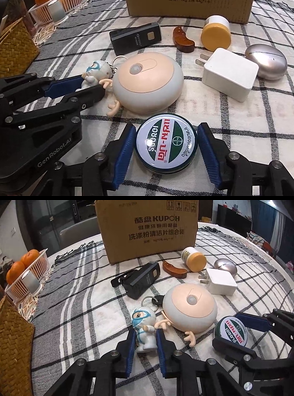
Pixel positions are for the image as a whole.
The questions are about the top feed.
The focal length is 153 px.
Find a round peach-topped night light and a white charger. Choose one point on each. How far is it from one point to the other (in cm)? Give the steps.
Round peach-topped night light: pixel (148, 82), depth ≈ 12.8 cm
White charger: pixel (229, 73), depth ≈ 14.0 cm
Gap in the image plane ≈ 7.8 cm
Depth gap = 14.0 − 12.8 = 1.2 cm
Distance = √(gap in the image plane² + depth gap²) = √(7.8² + 1.2²) = 7.9 cm
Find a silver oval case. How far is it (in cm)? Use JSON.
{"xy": [266, 62], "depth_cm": 14.7}
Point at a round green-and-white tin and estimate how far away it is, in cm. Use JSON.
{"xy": [167, 146], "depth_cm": 10.3}
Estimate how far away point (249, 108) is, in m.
0.14
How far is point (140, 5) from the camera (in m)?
0.25
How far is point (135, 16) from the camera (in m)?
0.28
